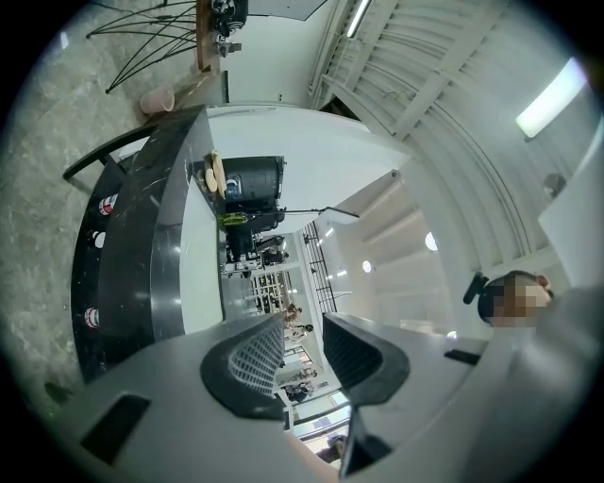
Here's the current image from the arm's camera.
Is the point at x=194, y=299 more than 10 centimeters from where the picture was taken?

Yes

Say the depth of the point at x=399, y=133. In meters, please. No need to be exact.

Close to 1.42 meters.

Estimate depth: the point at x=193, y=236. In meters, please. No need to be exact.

About 0.35 meters.

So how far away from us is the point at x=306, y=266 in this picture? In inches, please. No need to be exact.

Depth: 240 inches.

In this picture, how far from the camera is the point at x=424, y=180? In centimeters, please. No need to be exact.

It's roughly 127 centimeters from the lens.

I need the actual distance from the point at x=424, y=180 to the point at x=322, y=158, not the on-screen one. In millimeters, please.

Just about 1207 millimeters.

